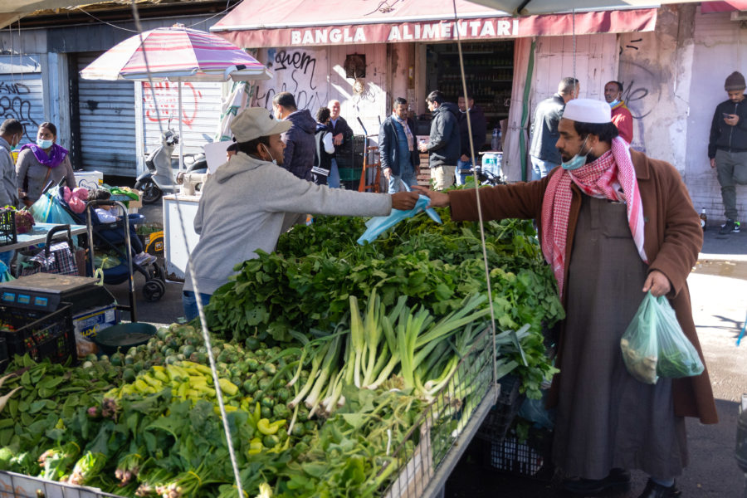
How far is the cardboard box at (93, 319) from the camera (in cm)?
401.6
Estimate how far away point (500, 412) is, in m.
3.000
